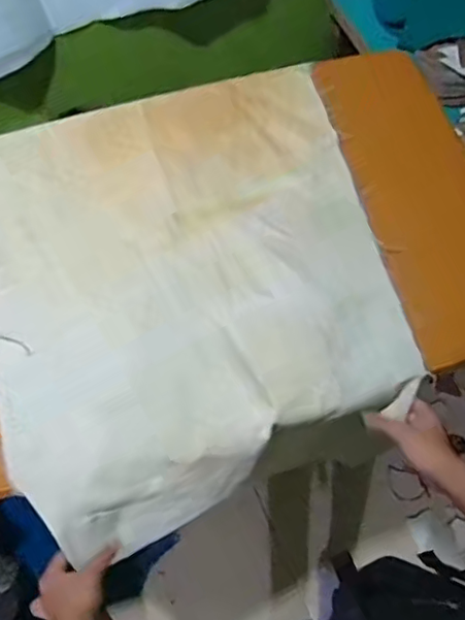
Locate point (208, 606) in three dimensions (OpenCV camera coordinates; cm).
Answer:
(-5.1, 63.9, 122.8)

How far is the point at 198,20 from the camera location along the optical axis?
1122 millimetres

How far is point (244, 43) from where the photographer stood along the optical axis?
1170 millimetres

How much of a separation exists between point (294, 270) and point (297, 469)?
70.1cm

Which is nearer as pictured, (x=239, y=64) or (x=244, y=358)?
(x=244, y=358)

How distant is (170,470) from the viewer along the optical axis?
0.632 meters

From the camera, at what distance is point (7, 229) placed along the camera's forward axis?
29.77 inches

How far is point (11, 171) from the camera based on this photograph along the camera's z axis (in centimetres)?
80.8

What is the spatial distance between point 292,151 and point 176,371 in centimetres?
33.7

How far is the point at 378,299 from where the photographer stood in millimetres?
699

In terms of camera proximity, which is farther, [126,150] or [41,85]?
[41,85]

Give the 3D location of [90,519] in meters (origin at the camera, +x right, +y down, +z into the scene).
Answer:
(-0.155, 0.230, 0.634)

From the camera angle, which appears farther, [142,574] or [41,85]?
[142,574]

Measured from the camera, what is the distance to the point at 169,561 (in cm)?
124.9

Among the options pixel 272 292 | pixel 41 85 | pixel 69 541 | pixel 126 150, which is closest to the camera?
pixel 69 541

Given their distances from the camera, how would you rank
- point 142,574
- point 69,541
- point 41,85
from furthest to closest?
1. point 142,574
2. point 41,85
3. point 69,541

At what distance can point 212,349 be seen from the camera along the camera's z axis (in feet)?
2.242

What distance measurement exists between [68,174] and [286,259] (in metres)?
0.319

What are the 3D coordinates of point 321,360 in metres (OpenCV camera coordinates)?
(0.104, 0.060, 0.675)

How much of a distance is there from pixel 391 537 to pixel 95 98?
1102 mm

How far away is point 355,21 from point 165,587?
116.3 cm

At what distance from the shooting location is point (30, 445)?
2.093 feet

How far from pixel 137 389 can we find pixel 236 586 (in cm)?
77.7
